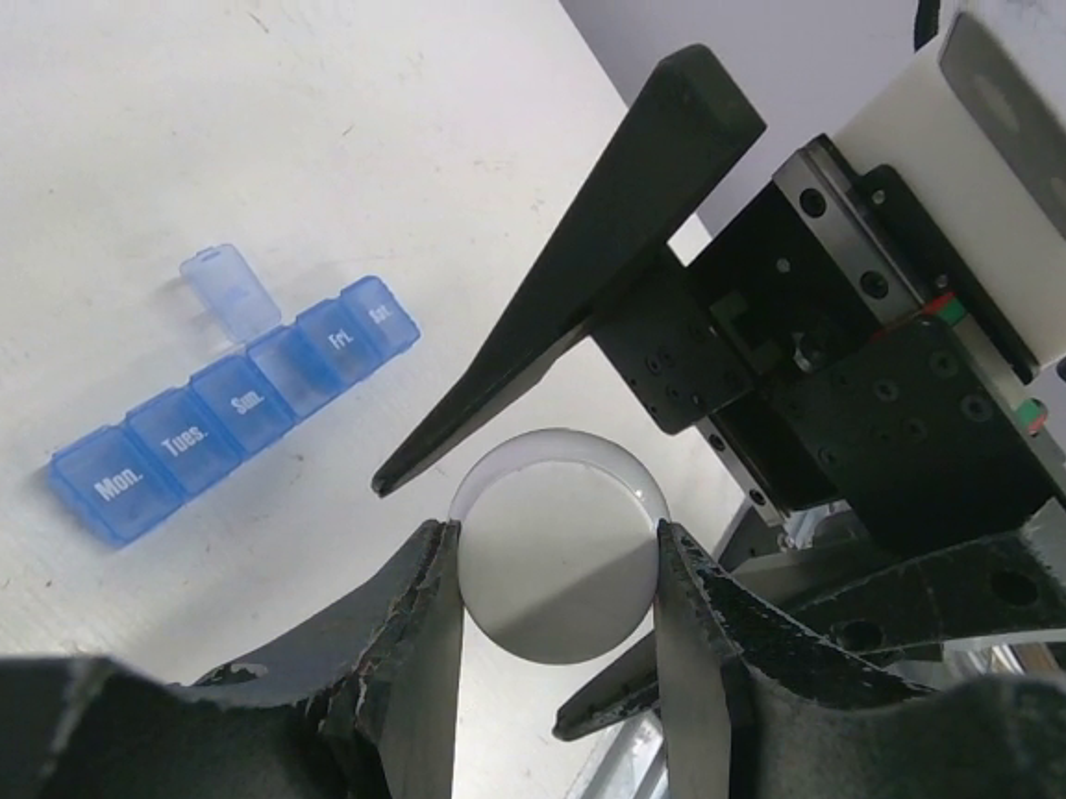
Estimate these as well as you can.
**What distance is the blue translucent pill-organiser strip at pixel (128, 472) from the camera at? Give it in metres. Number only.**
0.259

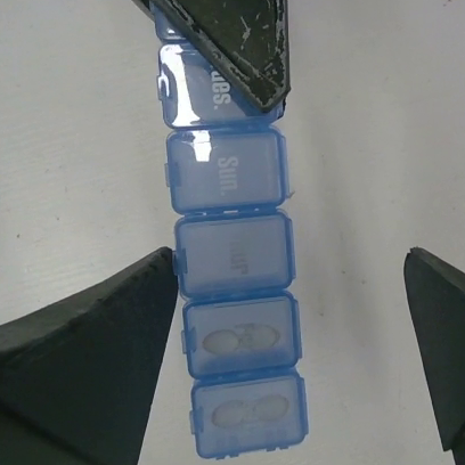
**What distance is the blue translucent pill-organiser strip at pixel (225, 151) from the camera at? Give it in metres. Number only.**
0.151

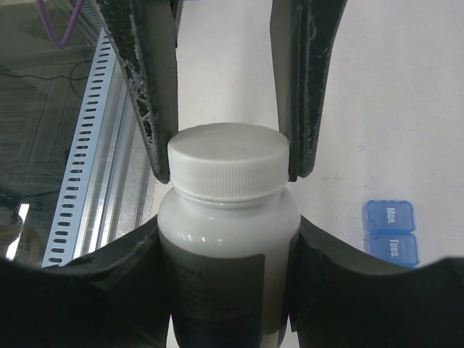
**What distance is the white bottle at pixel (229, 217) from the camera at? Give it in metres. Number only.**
0.083

